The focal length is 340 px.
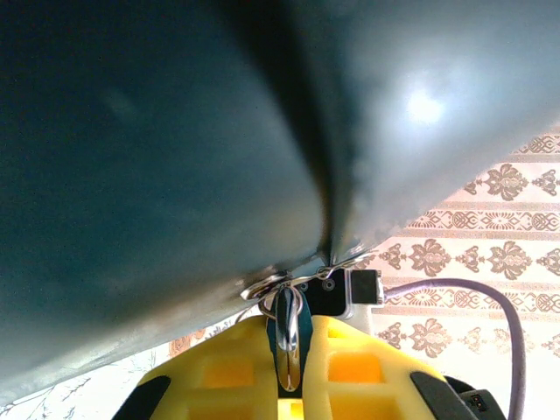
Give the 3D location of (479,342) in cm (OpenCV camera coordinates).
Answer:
(34.3, 23.1, 59.0)

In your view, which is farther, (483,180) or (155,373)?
(483,180)

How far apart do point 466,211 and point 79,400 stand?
640 mm

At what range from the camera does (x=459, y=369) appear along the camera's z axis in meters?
0.589

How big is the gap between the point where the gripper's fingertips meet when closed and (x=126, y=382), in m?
0.147

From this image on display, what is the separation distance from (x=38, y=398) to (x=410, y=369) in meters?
0.145

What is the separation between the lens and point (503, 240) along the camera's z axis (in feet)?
1.987

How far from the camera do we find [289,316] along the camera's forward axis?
0.074 meters

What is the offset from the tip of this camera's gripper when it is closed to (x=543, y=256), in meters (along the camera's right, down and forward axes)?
(0.457, 0.047, 0.500)

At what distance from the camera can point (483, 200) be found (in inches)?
24.37

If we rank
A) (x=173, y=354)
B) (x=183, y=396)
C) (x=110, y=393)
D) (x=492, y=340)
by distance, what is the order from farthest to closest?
(x=492, y=340) > (x=173, y=354) > (x=110, y=393) > (x=183, y=396)

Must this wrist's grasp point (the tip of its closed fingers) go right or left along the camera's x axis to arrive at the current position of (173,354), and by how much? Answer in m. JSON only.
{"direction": "left", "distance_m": 0.082}

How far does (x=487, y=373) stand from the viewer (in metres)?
0.583

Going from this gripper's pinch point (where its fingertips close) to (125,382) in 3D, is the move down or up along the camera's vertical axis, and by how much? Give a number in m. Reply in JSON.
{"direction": "down", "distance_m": 0.063}

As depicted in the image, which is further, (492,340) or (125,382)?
(492,340)

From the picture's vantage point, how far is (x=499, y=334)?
58.8 centimetres

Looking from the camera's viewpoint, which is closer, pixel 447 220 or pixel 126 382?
pixel 126 382

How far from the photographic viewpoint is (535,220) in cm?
60.3

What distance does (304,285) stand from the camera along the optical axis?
0.229 metres

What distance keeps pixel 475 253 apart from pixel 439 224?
0.079 metres

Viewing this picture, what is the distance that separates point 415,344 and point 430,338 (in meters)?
0.028

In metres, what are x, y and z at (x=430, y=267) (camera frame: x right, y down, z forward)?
(0.267, 0.103, 0.616)

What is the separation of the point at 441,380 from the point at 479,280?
636mm

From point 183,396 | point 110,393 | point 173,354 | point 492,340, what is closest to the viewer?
point 183,396

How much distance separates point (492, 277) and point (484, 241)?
6.4cm

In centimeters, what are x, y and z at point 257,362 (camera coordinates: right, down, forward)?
(-0.5, 3.1, 6.9)

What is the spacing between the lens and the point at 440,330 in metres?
0.601
